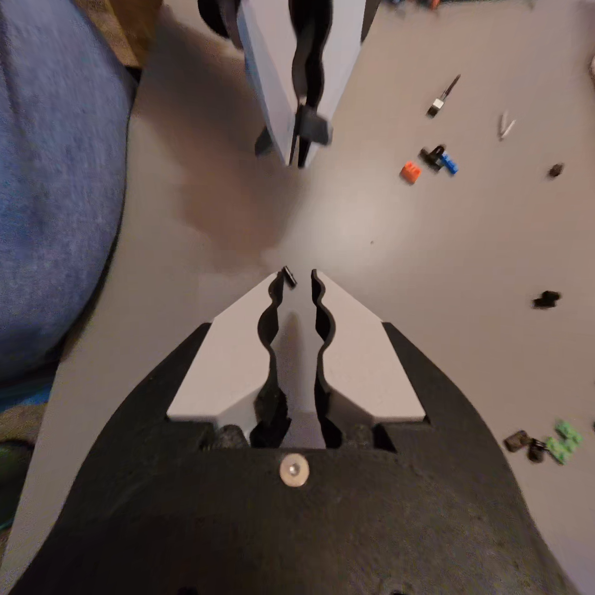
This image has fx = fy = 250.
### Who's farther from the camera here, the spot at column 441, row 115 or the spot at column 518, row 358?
The spot at column 441, row 115

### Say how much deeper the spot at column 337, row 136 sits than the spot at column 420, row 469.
0.171 m

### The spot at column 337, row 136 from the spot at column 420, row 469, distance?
0.246 m

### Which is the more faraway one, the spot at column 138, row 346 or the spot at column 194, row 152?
The spot at column 194, row 152

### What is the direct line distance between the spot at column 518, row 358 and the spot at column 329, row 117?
0.210 m

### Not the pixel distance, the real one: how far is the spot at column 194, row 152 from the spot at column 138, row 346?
0.159 m

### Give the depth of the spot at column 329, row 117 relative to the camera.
0.137 m

